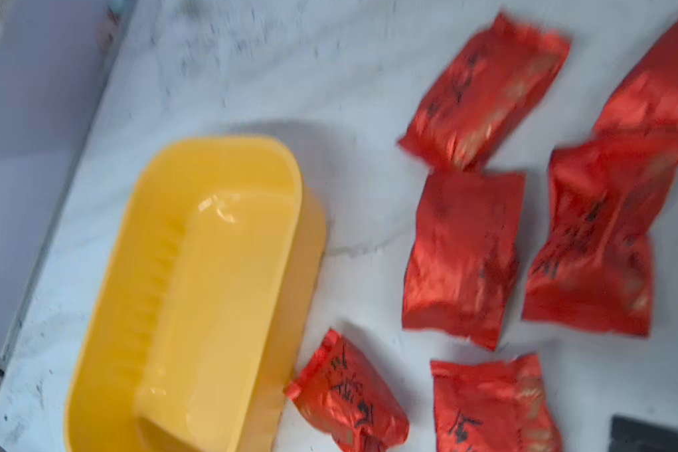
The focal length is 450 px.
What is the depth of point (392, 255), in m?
0.303
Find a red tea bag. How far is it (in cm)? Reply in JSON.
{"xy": [462, 267], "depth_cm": 25.0}
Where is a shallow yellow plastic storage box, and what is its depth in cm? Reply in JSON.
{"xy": [192, 341], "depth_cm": 37.3}
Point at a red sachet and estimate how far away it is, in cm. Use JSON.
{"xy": [493, 84], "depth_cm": 26.8}
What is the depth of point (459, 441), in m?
0.231
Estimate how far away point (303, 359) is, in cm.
31.7
